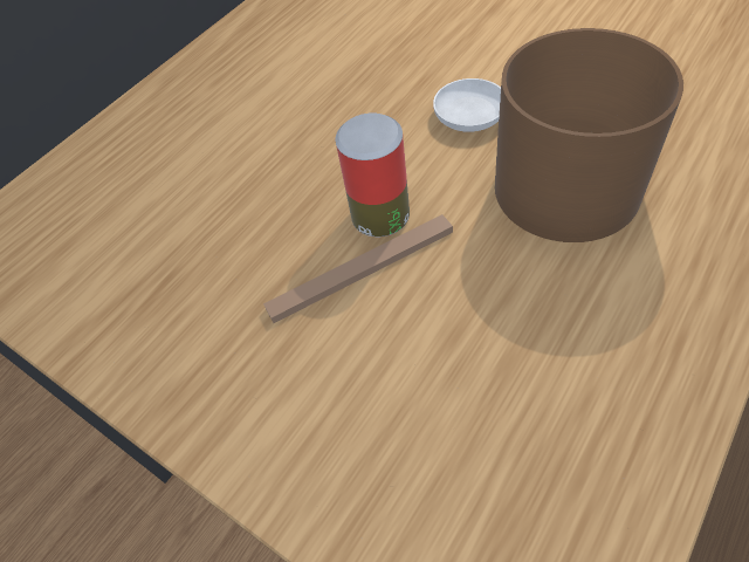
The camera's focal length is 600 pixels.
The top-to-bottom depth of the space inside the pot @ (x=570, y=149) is 13.9 centimetres.
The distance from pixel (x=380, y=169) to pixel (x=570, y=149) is 17.4 centimetres.
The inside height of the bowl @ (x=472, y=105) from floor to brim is 1.8 centimetres.
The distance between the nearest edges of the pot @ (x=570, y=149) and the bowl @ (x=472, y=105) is 4.0 centimetres.
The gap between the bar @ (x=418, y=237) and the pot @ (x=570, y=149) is 6.2 centimetres.
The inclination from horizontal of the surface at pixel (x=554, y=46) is 90 deg.
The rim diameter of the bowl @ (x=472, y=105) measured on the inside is 8.7 centimetres.
